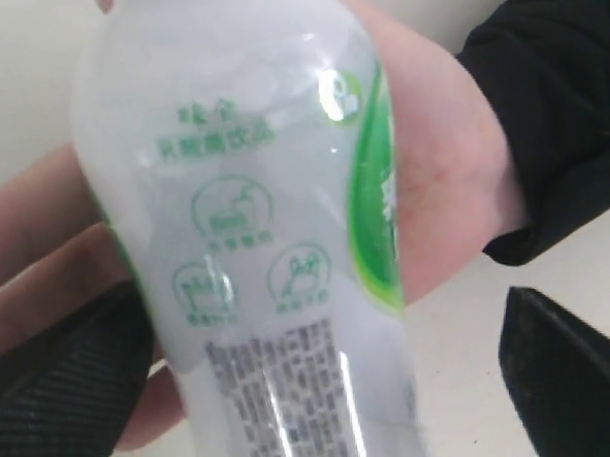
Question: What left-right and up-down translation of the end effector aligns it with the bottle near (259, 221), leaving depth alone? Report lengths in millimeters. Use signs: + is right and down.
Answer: [-13, -37]

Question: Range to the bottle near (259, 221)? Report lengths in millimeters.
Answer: 83

